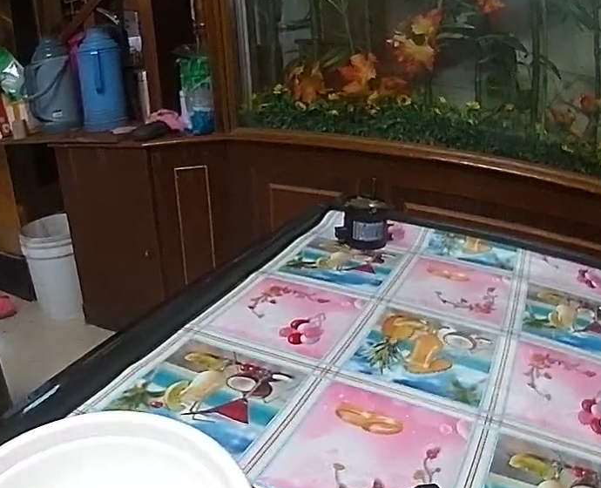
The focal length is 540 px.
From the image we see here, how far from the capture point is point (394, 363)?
46.6 cm

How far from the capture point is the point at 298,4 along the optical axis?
1.477 meters

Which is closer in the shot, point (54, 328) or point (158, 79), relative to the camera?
point (158, 79)

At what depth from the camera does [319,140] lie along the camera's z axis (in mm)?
1495

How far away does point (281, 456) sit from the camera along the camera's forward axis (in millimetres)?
356

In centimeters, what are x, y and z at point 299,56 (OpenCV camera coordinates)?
(1.7, -55.5, 153.0)

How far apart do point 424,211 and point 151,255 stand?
0.861m

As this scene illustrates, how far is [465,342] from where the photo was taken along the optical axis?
0.503m

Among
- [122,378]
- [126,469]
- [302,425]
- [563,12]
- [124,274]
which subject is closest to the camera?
[126,469]

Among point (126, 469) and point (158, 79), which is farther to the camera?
point (158, 79)

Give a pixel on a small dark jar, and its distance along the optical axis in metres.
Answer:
[365, 227], 0.700 metres

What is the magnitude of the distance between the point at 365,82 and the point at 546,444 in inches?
48.22

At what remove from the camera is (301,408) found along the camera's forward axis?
0.404 m

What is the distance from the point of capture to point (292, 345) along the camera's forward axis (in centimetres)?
48.7

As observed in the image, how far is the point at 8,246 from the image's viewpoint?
6.749 ft

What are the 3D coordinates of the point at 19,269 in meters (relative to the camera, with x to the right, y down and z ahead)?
(-1.179, 0.081, 2.054)

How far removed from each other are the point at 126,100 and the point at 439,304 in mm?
1452

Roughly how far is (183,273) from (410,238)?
44.55 inches

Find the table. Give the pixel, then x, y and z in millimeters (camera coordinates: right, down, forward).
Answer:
(571, 437), at (227, 139, 374)
